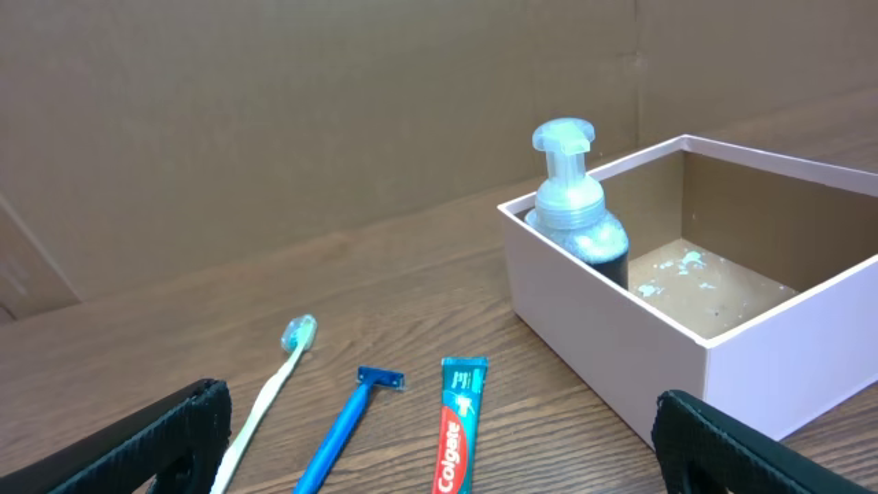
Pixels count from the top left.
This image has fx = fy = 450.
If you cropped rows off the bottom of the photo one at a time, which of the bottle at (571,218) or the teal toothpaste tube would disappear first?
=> the teal toothpaste tube
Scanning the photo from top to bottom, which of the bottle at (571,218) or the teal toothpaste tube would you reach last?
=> the teal toothpaste tube
